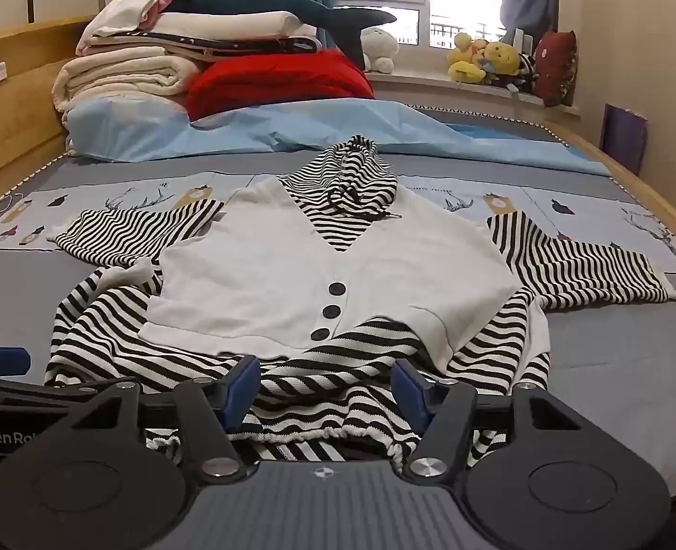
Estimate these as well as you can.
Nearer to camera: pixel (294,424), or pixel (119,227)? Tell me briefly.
Closer: pixel (294,424)
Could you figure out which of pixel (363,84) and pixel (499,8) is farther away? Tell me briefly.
The more distant is pixel (499,8).
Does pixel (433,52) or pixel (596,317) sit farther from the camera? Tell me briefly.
It's pixel (433,52).
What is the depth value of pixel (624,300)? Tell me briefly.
About 0.402 m.
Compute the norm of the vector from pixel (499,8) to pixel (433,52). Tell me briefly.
About 0.602 m apart.
